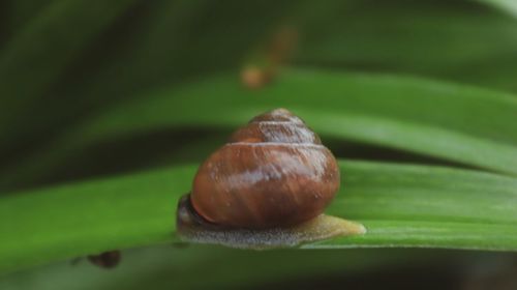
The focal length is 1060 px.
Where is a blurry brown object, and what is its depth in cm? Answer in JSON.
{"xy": [271, 58], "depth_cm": 18.3}
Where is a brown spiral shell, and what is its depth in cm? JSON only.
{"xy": [267, 175], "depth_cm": 13.7}
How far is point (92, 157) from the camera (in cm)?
17.9
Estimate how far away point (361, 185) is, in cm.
14.6
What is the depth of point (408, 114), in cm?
16.0
